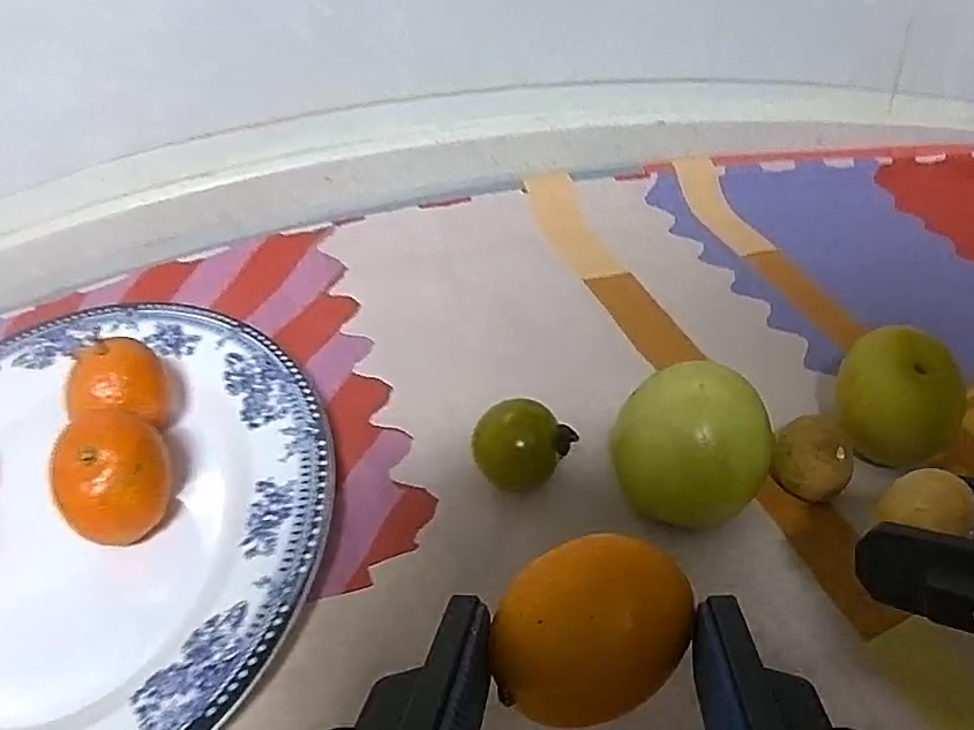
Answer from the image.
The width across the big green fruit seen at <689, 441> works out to five centimetres.
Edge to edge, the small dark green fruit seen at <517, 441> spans three centimetres.
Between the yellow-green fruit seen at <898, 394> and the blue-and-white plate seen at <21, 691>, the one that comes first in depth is the blue-and-white plate.
